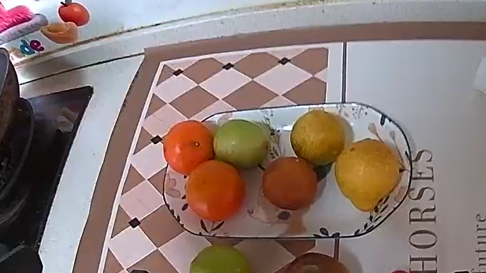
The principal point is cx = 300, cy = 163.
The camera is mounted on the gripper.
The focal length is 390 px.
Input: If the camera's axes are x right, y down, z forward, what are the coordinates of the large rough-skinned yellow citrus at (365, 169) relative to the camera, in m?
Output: (0.060, 0.000, 0.348)
